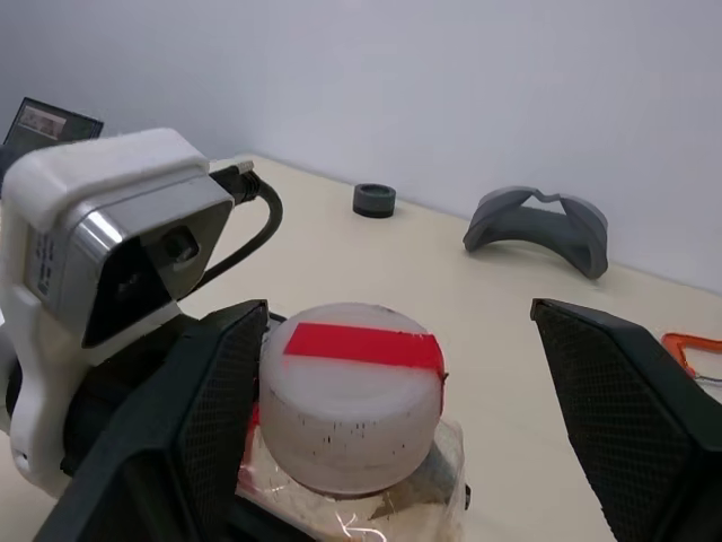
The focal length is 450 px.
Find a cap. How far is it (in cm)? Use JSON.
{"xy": [351, 391], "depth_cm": 9.2}
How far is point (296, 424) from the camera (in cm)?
9.1
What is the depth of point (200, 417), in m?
0.07
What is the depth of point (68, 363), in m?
0.12
